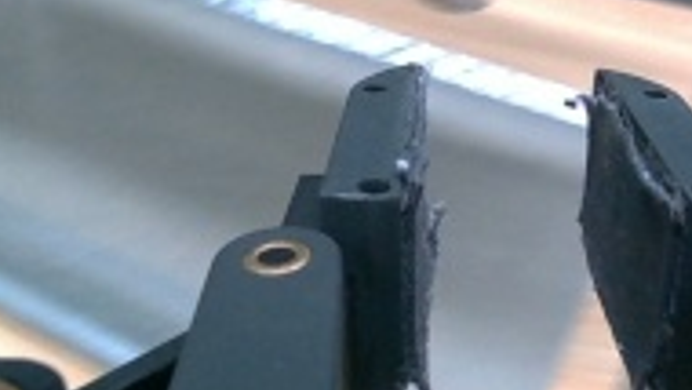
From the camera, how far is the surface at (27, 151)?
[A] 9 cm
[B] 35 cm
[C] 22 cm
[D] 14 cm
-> [B]
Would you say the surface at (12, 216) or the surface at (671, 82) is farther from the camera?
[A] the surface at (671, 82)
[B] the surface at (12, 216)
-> [A]
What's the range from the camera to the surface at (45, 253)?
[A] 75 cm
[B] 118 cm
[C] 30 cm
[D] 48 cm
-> [C]
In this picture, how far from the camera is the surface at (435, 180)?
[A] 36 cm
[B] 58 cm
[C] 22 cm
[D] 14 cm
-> [A]
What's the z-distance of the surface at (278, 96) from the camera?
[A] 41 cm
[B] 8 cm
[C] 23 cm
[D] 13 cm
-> [A]
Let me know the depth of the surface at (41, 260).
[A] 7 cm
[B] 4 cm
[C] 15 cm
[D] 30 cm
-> [D]
